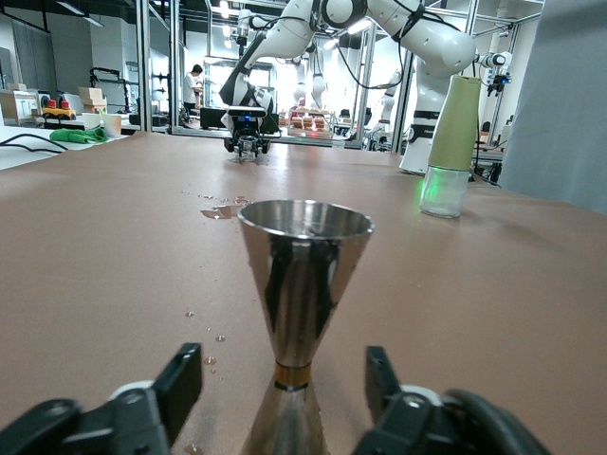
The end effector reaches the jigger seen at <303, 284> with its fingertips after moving 1.0 centimetres to the right, 5.0 centimetres up and 4.8 centimetres back.
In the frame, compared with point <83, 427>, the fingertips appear higher.
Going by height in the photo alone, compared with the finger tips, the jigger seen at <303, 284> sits higher.
